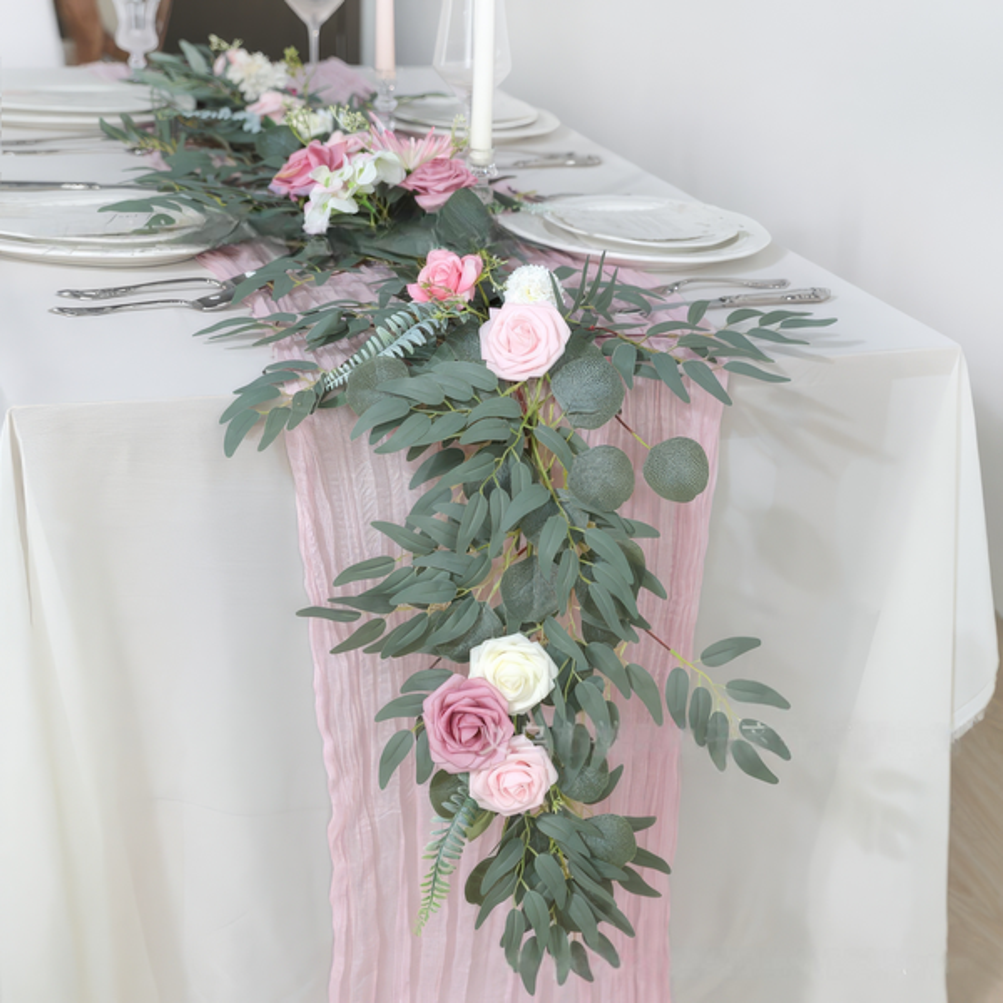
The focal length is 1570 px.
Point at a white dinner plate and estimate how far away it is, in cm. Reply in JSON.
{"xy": [636, 256], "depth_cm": 164.6}
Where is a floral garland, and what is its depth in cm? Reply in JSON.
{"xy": [493, 507], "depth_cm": 127.3}
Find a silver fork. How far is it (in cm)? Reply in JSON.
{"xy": [154, 286], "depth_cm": 154.5}
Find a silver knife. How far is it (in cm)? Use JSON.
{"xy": [748, 300], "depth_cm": 156.7}
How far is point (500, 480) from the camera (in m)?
1.31
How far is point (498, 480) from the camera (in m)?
1.30
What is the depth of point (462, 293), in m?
1.35
